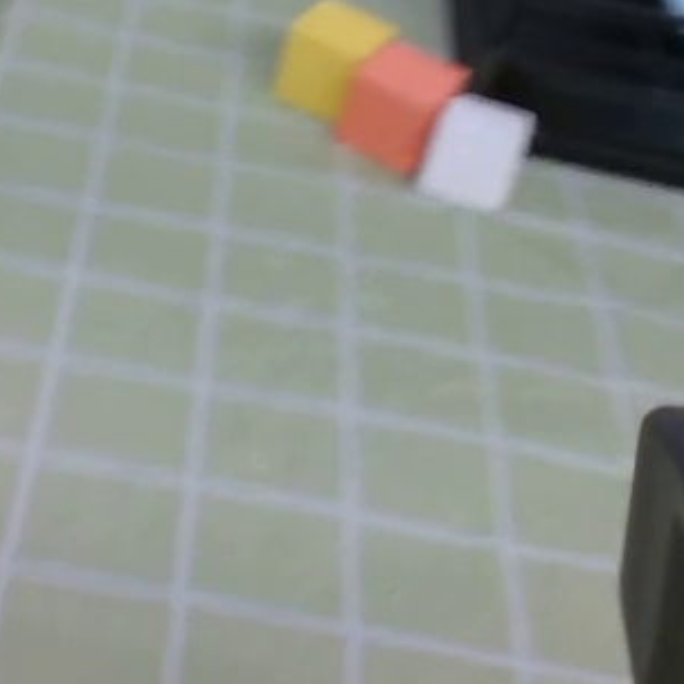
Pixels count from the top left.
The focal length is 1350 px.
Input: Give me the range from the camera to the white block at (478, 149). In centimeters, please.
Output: Looks like 53.5 centimeters.
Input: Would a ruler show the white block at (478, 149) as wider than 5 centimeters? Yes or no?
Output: No.
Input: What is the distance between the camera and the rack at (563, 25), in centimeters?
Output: The depth is 64.8 centimeters.
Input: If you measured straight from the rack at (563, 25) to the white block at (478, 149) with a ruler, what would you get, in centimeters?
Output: Around 14.2 centimeters, point to point.
